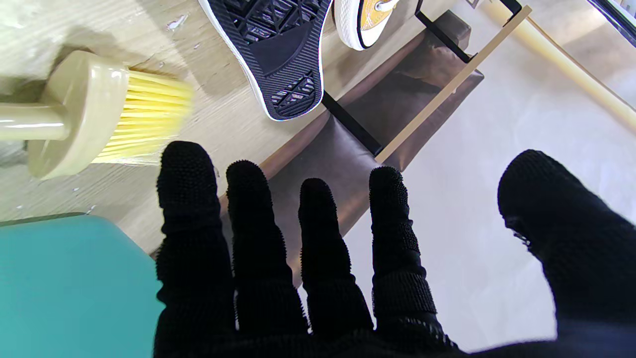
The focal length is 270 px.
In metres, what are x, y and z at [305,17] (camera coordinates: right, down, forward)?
(-0.012, -0.101, 0.173)

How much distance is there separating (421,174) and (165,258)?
23.15 inches

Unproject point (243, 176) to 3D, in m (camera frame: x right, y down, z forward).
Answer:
(-0.031, 0.000, 0.103)

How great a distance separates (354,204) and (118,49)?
1.536 feet

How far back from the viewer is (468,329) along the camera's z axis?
0.512 meters

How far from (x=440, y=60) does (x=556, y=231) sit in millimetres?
761

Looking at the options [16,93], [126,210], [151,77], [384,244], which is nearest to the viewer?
[384,244]

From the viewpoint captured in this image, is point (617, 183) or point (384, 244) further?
point (617, 183)

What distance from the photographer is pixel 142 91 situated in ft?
0.555

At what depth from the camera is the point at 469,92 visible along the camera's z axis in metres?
0.703

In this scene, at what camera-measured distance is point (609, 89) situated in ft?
2.654

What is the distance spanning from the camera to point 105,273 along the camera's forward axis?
0.212 m

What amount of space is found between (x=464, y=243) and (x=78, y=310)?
603mm

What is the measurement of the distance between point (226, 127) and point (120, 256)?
6.74 inches

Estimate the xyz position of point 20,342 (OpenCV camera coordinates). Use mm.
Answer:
(-163, 89, 141)

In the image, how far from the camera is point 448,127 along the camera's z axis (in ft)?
2.147

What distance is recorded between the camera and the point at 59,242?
20.4 cm

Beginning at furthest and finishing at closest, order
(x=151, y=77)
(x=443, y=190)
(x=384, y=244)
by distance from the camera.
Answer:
(x=443, y=190)
(x=151, y=77)
(x=384, y=244)

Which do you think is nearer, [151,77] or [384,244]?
[384,244]

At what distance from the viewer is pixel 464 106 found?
2.242ft

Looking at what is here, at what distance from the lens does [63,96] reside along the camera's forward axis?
0.139 metres

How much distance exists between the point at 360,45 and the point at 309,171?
0.943ft
